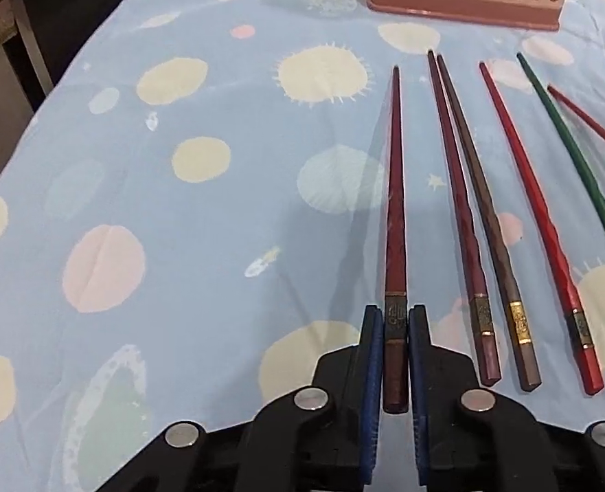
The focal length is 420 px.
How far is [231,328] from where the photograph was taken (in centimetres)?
17.4

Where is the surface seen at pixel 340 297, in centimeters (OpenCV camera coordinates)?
(1.6, 2.2, 18.0)

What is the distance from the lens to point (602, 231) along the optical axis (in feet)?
0.615

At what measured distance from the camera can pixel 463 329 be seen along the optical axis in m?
0.168

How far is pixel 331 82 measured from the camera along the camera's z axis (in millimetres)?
263

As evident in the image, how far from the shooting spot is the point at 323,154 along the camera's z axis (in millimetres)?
227

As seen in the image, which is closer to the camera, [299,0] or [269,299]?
[269,299]

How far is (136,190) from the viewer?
21.7 cm

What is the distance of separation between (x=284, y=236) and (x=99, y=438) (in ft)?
0.410

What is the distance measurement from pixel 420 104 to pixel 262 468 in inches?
9.42

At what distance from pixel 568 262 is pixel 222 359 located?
0.550 ft

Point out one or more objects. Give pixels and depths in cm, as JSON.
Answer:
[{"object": "maroon chopstick", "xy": [395, 201], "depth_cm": 19.9}]

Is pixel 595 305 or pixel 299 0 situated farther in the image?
pixel 299 0

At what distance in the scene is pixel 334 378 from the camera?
0.091 metres

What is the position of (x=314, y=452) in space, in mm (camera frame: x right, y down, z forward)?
(1, 37, 70)

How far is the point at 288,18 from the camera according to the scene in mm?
313

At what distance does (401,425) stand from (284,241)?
0.097 meters
